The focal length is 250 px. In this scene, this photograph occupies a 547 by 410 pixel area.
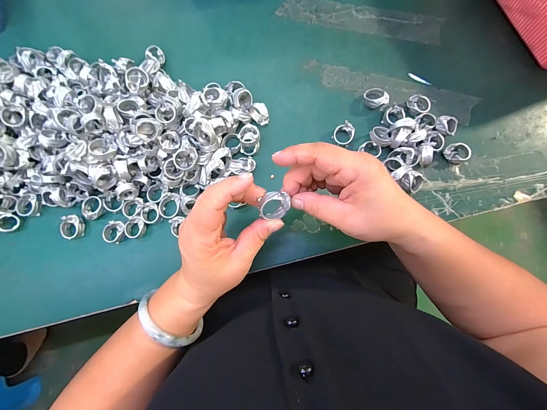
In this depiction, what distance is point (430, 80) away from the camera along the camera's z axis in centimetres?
33.7

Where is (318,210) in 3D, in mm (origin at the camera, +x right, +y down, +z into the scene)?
(39, 5, 216)

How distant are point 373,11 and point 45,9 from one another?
49.5cm

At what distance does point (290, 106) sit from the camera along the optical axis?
0.339 meters

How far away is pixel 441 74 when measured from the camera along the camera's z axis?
0.337 m

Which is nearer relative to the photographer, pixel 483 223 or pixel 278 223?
pixel 278 223

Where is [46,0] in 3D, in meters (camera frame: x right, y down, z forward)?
(-0.350, -0.316, 0.385)

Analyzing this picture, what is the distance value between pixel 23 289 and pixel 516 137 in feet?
2.129

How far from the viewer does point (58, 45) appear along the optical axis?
1.209 feet

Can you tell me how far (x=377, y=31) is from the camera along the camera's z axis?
0.351 meters

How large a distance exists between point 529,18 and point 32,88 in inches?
25.22

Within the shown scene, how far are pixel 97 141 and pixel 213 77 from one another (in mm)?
172

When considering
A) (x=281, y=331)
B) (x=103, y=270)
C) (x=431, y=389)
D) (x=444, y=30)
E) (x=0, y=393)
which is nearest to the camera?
(x=431, y=389)

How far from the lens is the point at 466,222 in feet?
3.370

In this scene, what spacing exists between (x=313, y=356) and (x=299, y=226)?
157 mm

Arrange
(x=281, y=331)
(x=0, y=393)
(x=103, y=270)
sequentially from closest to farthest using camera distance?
(x=281, y=331) < (x=103, y=270) < (x=0, y=393)

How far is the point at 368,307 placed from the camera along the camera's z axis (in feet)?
0.728

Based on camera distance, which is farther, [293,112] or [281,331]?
[293,112]

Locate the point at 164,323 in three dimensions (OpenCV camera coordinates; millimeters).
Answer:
(-100, 109, 228)

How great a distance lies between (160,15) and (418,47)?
1.239 feet

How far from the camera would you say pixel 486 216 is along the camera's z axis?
1.007 metres

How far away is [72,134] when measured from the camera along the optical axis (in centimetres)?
27.8
